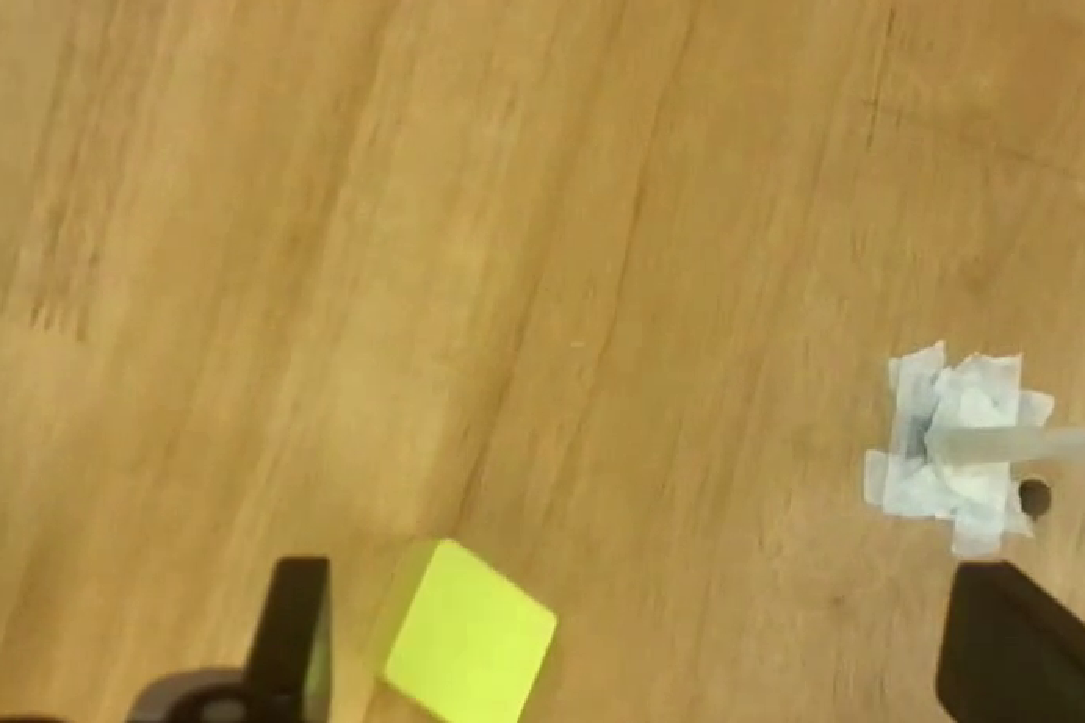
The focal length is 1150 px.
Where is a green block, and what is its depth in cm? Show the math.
Location: (475, 629)
Edges: (422, 705), (508, 580)
Size in the image = √((508 - 422)² + (705 - 580)²) = 152 px
Actual size ≈ 2.8 cm
Depth = focal length × actual size / size in the image = 1150 × 2.8 / 152 = 21.2 cm
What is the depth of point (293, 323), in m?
0.25
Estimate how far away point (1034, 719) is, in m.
0.14
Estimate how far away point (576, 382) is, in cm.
25.9
